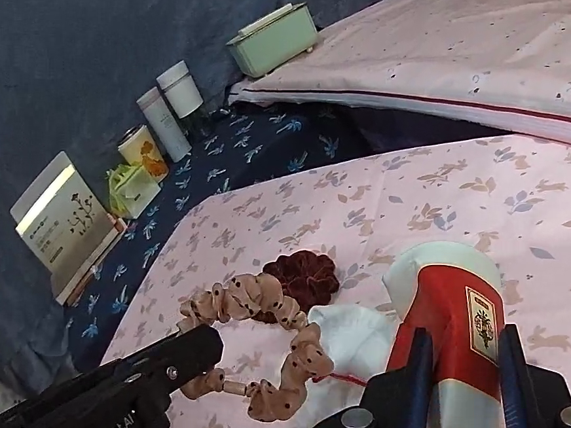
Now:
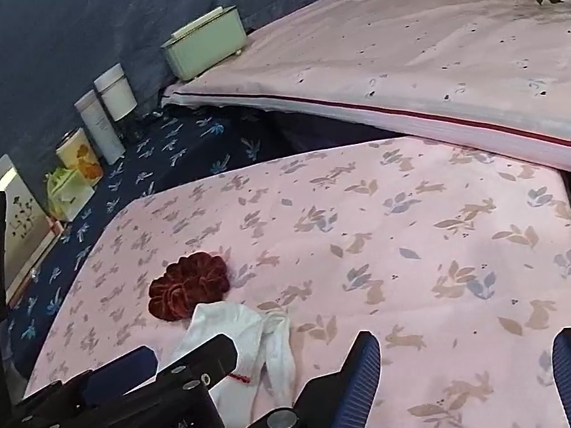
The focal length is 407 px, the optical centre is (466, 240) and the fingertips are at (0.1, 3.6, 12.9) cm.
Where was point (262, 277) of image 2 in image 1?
[377, 277]
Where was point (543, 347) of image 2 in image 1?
out of view
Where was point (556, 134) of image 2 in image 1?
out of view
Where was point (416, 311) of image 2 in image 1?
[557, 311]
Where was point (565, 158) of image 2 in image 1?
out of view
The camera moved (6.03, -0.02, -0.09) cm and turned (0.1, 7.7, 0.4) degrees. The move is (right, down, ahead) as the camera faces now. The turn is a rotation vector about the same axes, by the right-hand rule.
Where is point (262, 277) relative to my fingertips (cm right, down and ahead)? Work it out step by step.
Same point in image 1: (377, 277)
Lens distortion: too large to triangulate
Depth by eye ≈ 32.1 cm
Right of the camera ≈ -17.8 cm
Down from the camera ≈ 3.1 cm
From the fingertips = (right, down, depth) - fingertips = (-17.8, 3.1, 32.1) - (0.1, 3.6, 12.9) = (-17.9, -0.5, 19.2) cm
If I closed now, would that point be between the fingertips? no
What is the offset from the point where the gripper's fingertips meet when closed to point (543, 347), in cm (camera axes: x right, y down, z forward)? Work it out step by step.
Same point in image 1: out of view, so can't triangulate
Depth by eye ≈ 24.0 cm
Right of the camera ≈ 4.7 cm
Down from the camera ≈ 6.5 cm
From the fingertips = (right, down, depth) - fingertips = (4.7, 6.5, 24.0) - (0.1, 3.6, 12.9) = (4.6, 2.9, 11.1) cm
If I closed now, would that point be between the fingertips? no
